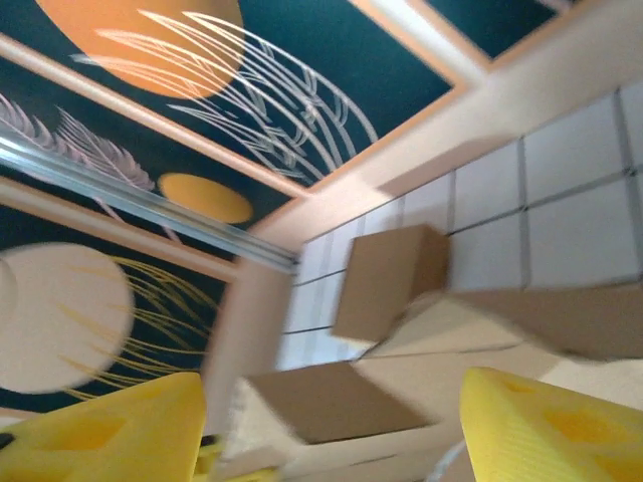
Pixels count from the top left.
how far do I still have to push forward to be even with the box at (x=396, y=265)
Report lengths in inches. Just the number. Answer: 14.4
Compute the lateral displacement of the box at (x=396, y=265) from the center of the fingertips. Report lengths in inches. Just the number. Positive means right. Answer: 3.6
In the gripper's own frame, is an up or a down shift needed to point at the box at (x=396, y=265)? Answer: down
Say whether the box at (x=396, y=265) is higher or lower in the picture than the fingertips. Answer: higher
